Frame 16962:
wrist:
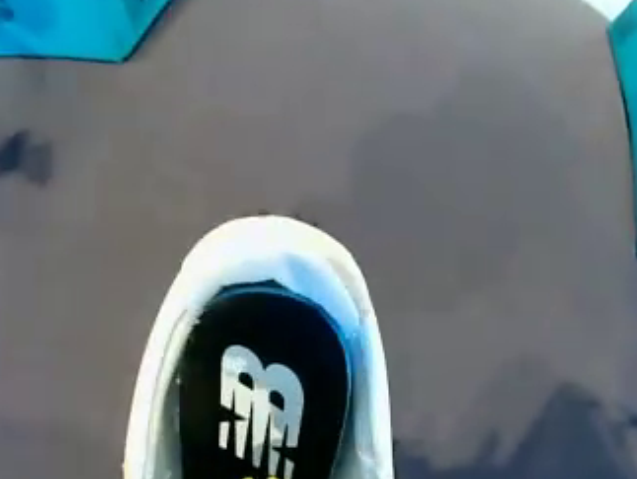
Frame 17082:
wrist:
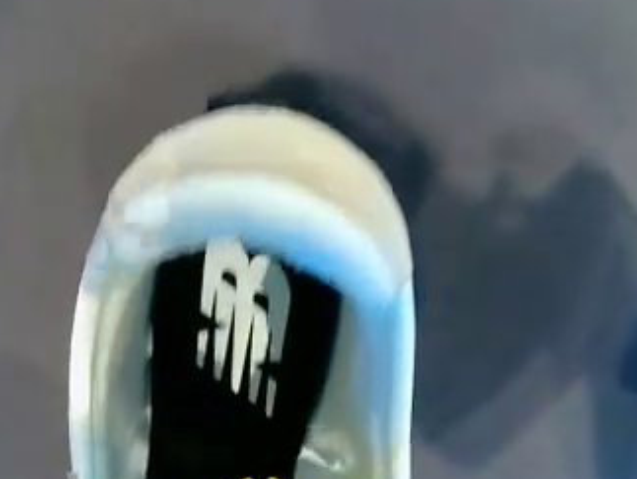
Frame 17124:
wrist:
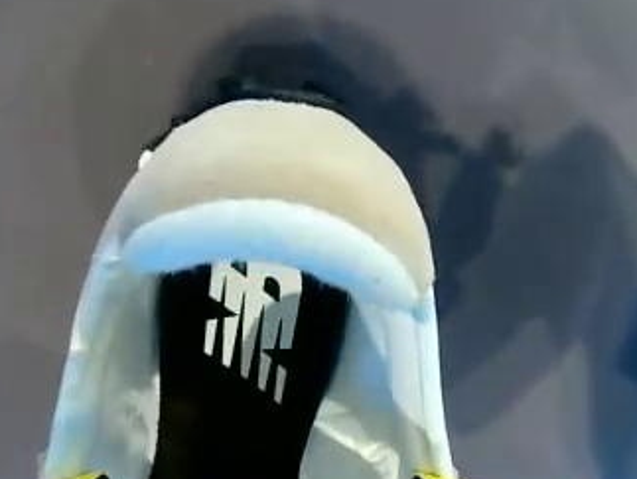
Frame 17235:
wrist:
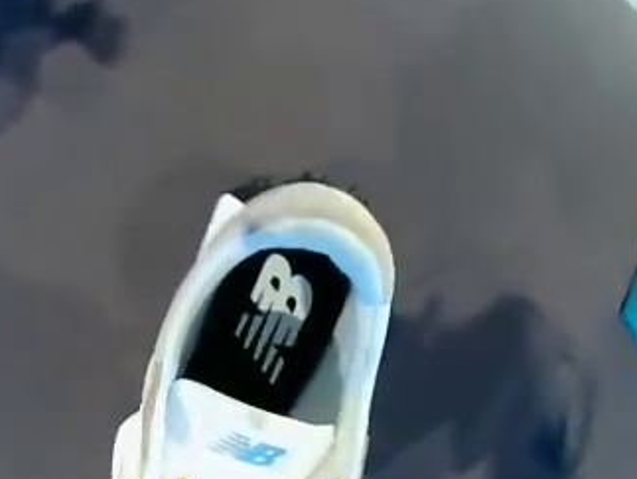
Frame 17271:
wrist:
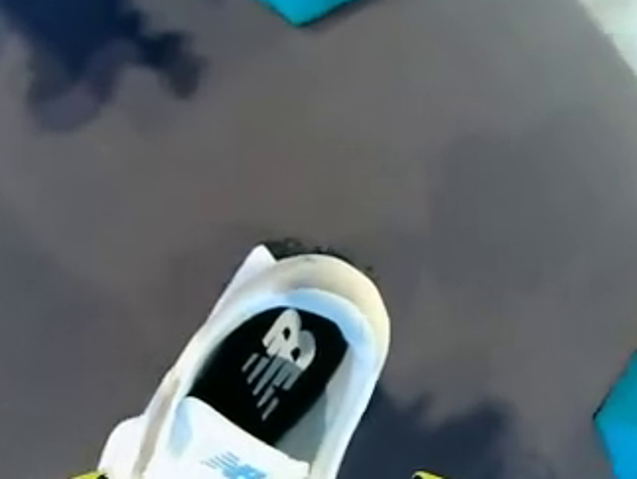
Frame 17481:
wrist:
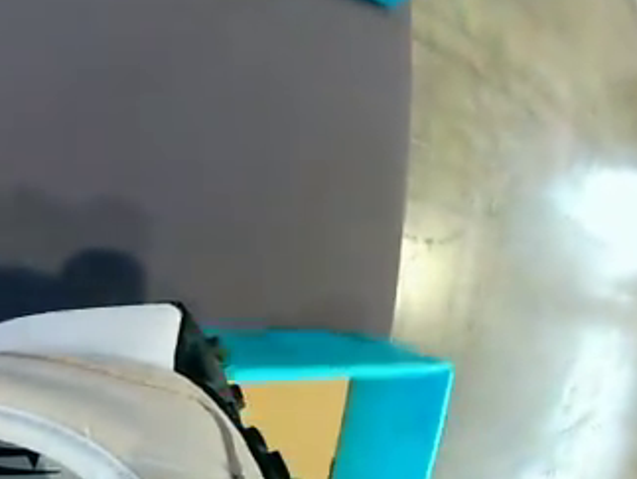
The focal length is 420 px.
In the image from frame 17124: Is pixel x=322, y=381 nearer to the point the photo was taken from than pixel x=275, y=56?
Yes
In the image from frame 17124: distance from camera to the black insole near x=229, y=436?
13.1 centimetres, roughly.
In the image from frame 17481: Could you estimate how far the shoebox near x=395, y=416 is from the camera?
Looks like 36.5 centimetres.
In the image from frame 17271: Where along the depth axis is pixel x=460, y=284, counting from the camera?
28.6 centimetres or so.
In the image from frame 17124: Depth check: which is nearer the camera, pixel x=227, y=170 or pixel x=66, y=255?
Pixel x=227, y=170 is closer.
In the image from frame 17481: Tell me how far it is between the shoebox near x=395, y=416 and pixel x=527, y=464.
Roughly 245.1 centimetres in a straight line.
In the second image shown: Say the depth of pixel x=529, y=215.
Roughly 19.0 centimetres.
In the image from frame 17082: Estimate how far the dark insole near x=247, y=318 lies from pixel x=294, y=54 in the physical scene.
About 11.3 centimetres apart.
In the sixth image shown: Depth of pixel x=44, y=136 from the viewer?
Depth: 29.5 centimetres.
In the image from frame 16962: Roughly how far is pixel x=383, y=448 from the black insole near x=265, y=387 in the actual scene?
My estimate is 4.4 centimetres.
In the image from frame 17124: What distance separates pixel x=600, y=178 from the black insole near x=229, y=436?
Roughly 23.0 centimetres in a straight line.
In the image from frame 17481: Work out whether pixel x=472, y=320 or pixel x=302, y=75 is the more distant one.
Pixel x=472, y=320 is further away.
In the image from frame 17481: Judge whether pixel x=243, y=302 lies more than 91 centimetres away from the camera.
No
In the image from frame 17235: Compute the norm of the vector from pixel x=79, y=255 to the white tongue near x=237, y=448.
Straight line: 15.4 centimetres.
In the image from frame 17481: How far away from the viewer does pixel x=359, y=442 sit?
Maybe 40.0 centimetres.
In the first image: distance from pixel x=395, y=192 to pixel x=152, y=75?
I get 17.6 centimetres.
